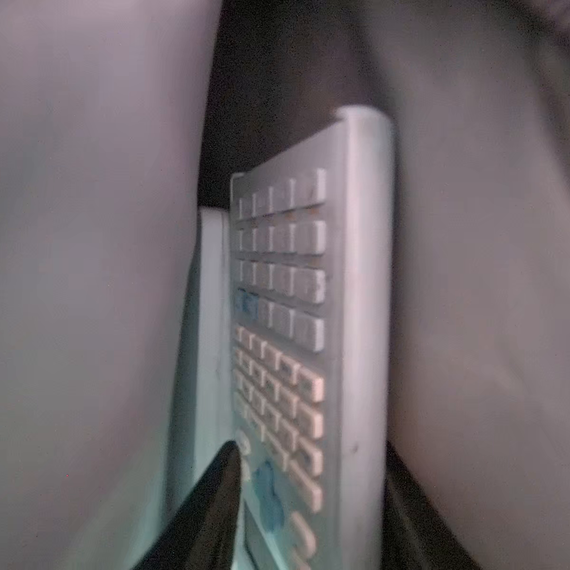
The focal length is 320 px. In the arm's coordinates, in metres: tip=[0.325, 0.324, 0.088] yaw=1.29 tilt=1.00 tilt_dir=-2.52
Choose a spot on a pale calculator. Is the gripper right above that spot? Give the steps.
Pale calculator: at (364, 296)
Where the gripper would land: (302, 460)
Gap right in the image ≈ 0.033 m
Gap up in the image ≈ 0.044 m
Image right, in the arm's axes = (cos(yaw), sin(yaw)) = (cos(1.29), sin(1.29)) = (0.277, 0.961)
Image up, in the arm's axes = (-sin(yaw), cos(yaw)) = (-0.961, 0.277)
Move = gap right × image right + gap up × image up = 0.033 × (0.277, 0.961) + 0.044 × (-0.961, 0.277) = (-0.033, 0.044) m
Goal = tip + move = (0.325, 0.324) + (-0.033, 0.044) = (0.292, 0.368) m
Distance to move = √((-0.033)² + 0.044²) = 0.055 m
Lined up (within 0.02 m)? 0.055 ≥ 0.02, so no
